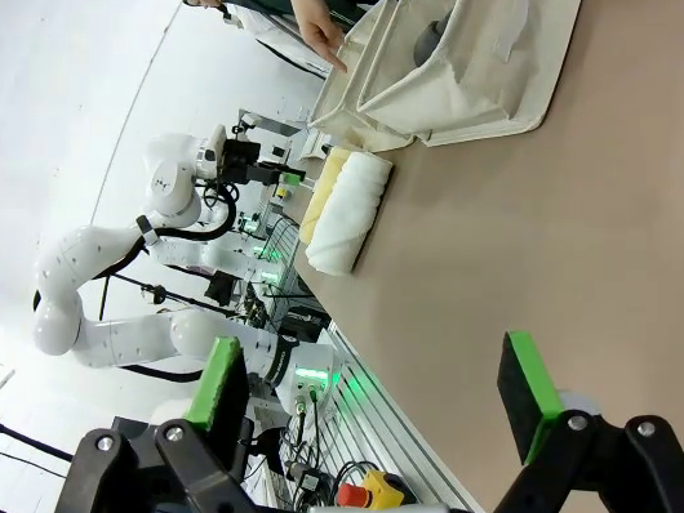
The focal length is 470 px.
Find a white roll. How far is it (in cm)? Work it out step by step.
Location: (347, 215)
Edge pixels: (322, 271), (375, 156)
Size in pixels = √((375 − 322)² + (271 − 156)²) = 127 px
Real size ≈ 20.7 cm
Depth = focal length × real size ÷ size in pixels = 470 × 20.7 ÷ 127 = 76.6 cm
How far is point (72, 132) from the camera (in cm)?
383.4
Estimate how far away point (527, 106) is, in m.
0.436
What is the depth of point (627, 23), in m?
0.352
